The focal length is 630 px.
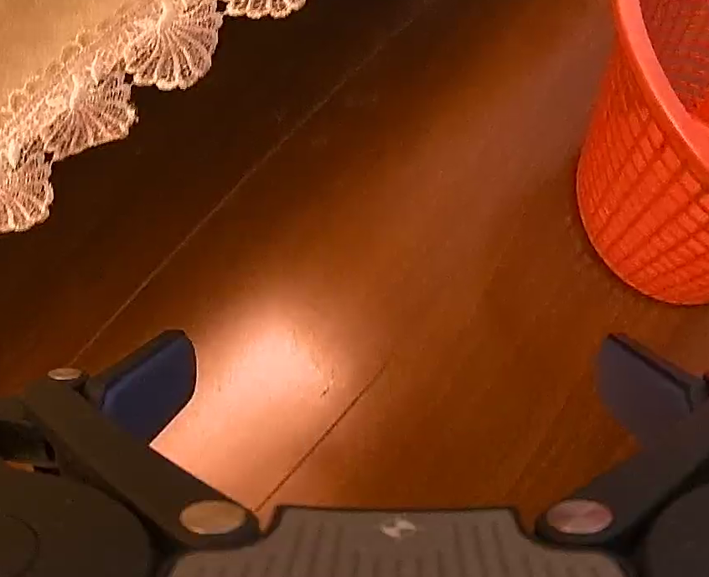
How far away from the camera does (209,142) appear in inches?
15.65

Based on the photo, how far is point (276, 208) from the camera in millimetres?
388

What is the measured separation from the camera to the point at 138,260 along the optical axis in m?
0.38

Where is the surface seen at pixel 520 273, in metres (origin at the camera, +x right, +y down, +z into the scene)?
(0.099, -0.008, 0.371)

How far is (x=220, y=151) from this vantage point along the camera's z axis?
1.299 feet

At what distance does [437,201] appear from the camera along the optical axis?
0.39m

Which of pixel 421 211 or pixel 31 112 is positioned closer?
pixel 31 112

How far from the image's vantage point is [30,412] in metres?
0.09

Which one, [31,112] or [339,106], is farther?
[339,106]

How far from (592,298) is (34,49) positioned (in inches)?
12.83

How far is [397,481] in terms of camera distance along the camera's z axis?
1.140 feet

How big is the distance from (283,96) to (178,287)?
143 millimetres

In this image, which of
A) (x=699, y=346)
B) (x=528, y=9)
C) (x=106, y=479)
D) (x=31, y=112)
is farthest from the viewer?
(x=528, y=9)

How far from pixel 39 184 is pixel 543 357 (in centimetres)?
28.9

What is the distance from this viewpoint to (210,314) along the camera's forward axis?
37.3 centimetres

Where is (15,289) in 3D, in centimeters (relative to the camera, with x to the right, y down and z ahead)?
(-22.3, 0.8, 37.5)

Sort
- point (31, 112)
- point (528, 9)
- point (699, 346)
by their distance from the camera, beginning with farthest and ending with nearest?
point (528, 9) > point (699, 346) > point (31, 112)

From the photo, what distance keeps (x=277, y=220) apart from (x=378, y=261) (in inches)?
2.63

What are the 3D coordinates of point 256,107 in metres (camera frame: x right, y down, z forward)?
(-0.066, -0.118, 0.403)

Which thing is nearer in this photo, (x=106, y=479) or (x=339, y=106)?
(x=106, y=479)

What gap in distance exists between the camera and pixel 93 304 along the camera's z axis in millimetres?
375

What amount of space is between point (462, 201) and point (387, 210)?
0.153 ft

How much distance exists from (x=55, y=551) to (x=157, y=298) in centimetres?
33.2
